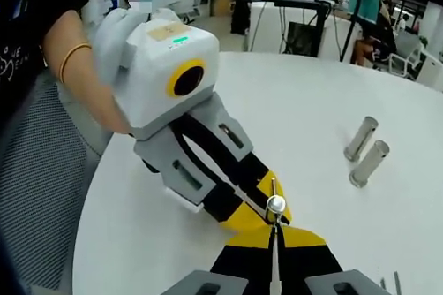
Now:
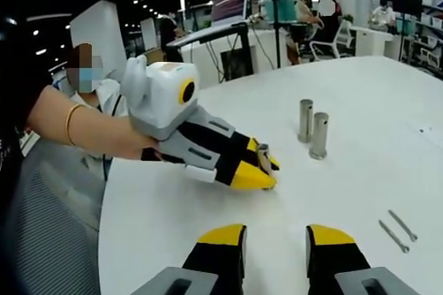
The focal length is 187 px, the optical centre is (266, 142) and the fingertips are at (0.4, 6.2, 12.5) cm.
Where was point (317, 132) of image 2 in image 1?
[369, 160]
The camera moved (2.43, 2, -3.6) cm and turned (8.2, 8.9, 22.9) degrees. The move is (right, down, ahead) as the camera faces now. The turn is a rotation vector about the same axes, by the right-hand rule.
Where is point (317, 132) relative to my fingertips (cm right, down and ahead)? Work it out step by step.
Match in image 1: (369, 160)
Lens distortion: too large to triangulate
Estimated depth ≈ 23.3 cm
Right of the camera = (x − centre x) × depth / focal length = (317 − 266) × 23.3 / 187 = 6.4 cm
Down from the camera = (y − centre y) × depth / focal length = (132 − 142) × 23.3 / 187 = -1.2 cm
Offset = (right, down, depth) − fingertips = (6.4, -1.2, 23.3) − (0.4, 6.2, 12.5) = (6.0, -7.4, 10.8) cm
Between the fingers? no
